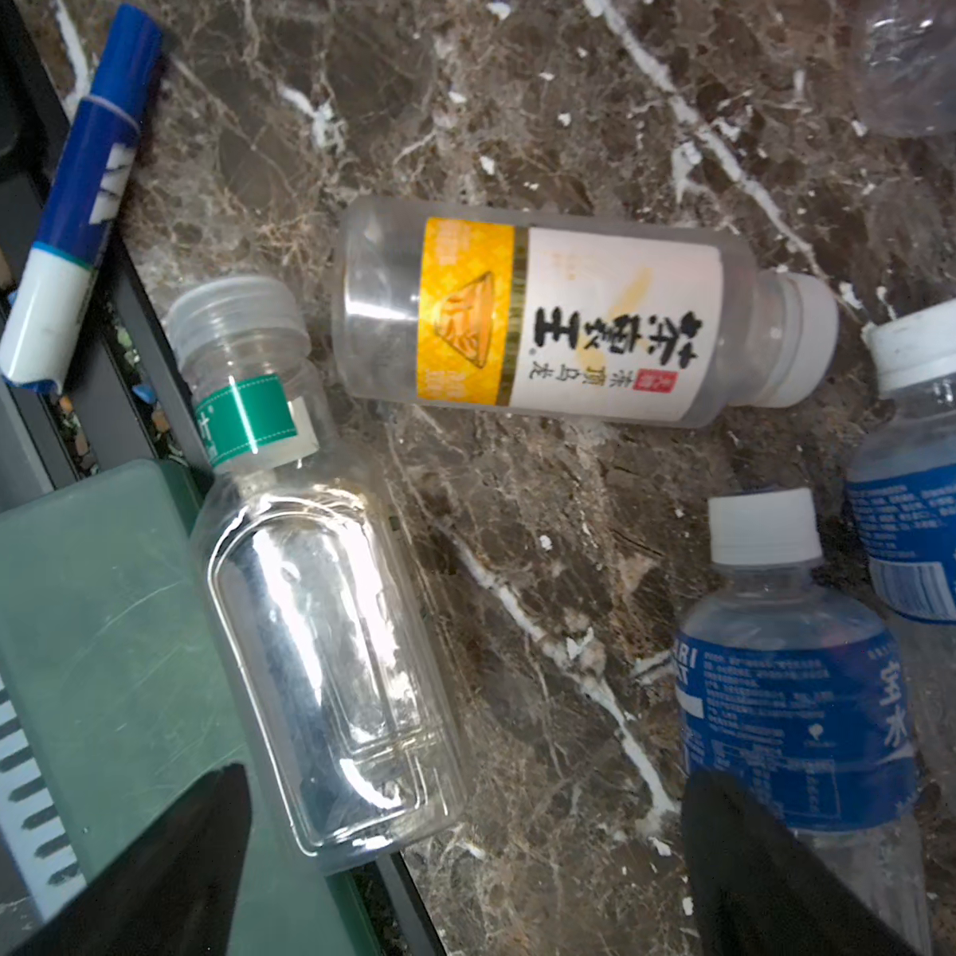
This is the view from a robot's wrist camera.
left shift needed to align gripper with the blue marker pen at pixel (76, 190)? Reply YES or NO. YES
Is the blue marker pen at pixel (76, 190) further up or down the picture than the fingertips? up
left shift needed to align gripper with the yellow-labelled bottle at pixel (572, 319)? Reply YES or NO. NO
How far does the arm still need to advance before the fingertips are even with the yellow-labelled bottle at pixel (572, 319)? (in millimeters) 91
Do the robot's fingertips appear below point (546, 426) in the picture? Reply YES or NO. YES
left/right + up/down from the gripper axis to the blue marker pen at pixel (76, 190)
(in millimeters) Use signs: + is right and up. [-128, 92]
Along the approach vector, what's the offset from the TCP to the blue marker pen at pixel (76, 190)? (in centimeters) 14.5
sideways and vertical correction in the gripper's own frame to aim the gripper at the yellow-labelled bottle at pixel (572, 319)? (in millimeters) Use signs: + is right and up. [33, 61]
